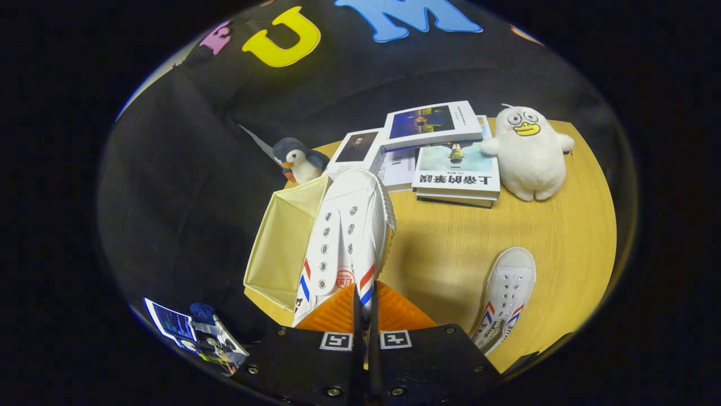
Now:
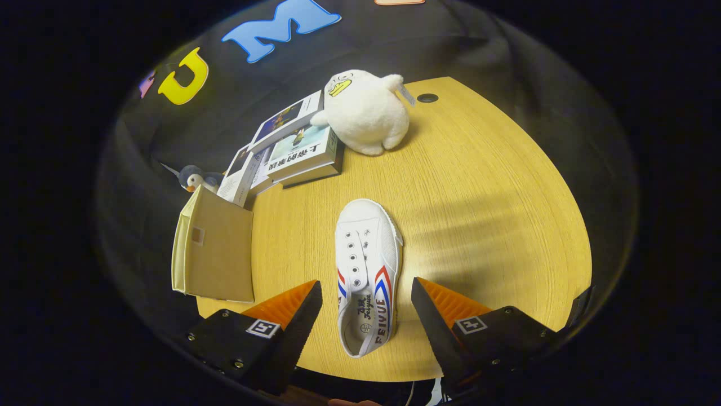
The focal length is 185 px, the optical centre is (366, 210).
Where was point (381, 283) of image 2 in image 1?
[515, 317]
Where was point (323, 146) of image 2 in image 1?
[495, 182]
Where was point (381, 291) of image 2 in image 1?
[512, 327]
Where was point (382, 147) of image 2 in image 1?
[534, 196]
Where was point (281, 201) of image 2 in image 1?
[416, 213]
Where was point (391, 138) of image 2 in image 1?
[547, 193]
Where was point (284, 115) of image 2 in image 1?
[426, 117]
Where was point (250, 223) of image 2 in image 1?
hidden
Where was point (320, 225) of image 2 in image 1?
[464, 255]
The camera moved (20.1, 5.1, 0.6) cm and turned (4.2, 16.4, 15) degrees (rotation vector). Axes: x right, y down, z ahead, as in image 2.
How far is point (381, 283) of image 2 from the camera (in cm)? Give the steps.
In image 1: (515, 317)
Lens distortion: too large to triangulate
Estimated depth ≈ 19.8 cm
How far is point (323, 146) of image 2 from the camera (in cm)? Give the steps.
In image 1: (495, 182)
Lens distortion: too large to triangulate
Estimated depth ≈ 31.1 cm
